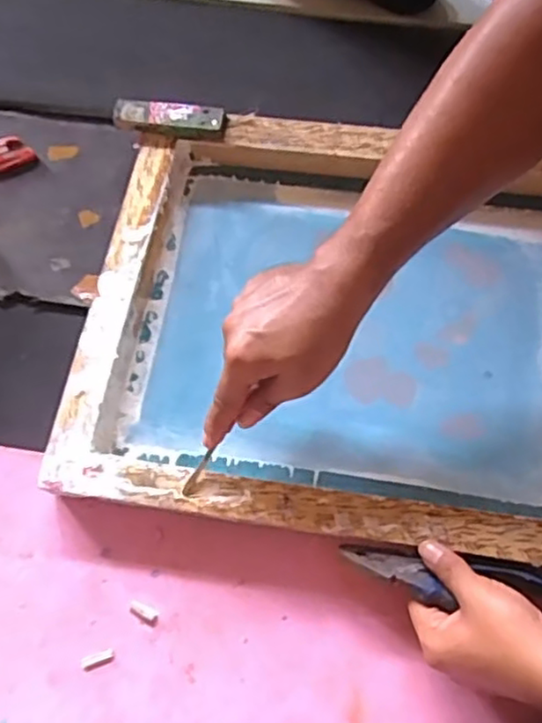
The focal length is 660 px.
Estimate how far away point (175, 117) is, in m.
0.635
